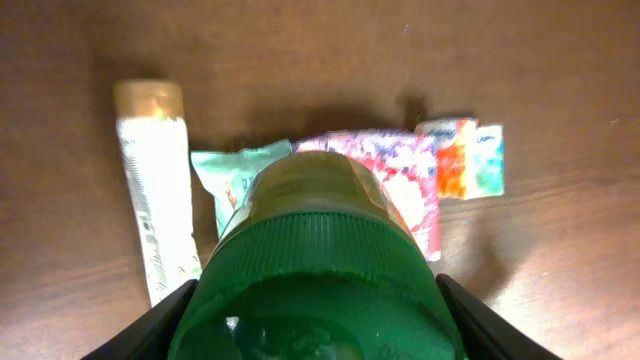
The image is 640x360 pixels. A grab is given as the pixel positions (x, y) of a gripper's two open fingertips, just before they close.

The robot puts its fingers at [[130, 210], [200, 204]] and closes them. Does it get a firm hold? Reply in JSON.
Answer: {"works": true}

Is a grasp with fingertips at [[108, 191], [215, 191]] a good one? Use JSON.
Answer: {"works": false, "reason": "blocked"}

